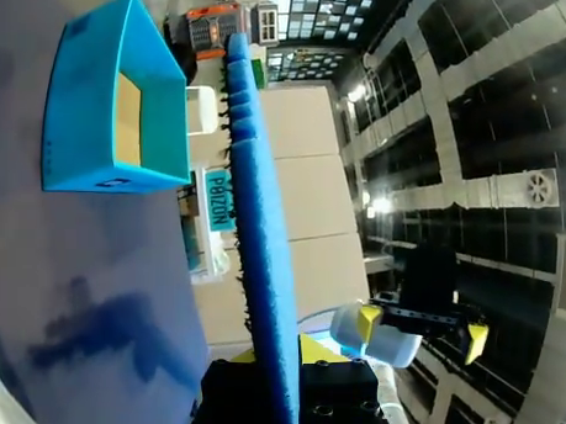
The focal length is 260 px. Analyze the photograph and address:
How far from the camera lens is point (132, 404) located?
0.33 metres

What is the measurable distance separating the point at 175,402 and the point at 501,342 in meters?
5.33

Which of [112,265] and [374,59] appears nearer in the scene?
[112,265]

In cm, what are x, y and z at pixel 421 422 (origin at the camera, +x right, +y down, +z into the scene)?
(351.3, 525.6, 428.7)

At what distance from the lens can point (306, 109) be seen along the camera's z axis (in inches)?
99.93

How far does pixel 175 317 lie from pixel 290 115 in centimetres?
225.2

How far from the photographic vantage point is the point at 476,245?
389.2 centimetres

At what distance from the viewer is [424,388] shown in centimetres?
470.5

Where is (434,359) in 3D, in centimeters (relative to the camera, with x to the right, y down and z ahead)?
(338.8, 321.4, 440.0)

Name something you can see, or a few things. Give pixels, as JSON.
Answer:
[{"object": "insole", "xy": [262, 242]}]

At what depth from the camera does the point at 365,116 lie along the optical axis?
6.67m

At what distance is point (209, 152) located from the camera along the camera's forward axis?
2.36 m

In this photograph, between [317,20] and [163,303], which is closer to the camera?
[163,303]

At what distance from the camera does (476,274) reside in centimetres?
386.9

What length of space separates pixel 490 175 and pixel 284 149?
11.804 feet

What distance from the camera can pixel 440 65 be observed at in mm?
3840

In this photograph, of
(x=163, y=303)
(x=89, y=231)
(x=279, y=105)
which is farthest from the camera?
(x=279, y=105)

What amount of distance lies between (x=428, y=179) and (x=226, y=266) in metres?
4.77
